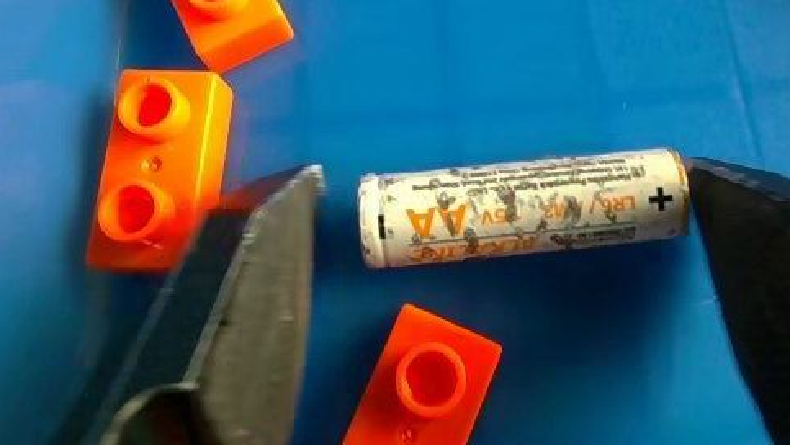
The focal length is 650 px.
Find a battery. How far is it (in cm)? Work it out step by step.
Position in the image: (457, 213)
Endpoints: (361, 223), (688, 193)
Apparent span = sqrt((688 - 361)**2 + (223 - 193)**2) = 328 px
Physical span ~ 4.9 cm
Depth = focal length * physical span / apparent span = 650 * 4.9 / 328 = 9.7 cm
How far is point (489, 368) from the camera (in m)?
0.093
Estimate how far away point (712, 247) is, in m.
0.094
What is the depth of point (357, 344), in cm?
10.1
